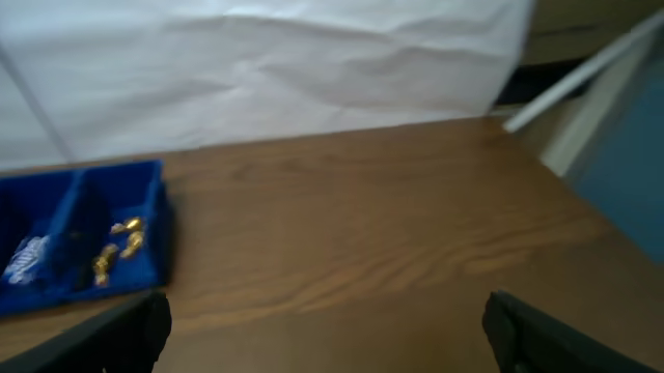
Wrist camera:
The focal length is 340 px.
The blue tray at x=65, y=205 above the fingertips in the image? yes
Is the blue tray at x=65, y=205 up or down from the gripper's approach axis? down
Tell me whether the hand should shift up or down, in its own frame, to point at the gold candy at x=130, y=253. down
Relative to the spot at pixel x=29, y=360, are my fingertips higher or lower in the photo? higher
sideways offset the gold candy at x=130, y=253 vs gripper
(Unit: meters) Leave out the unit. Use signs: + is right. -0.26
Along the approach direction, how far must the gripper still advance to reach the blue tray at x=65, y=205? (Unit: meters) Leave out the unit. 0.26
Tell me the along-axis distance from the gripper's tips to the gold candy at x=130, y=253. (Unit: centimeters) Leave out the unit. 27
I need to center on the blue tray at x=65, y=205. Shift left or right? left
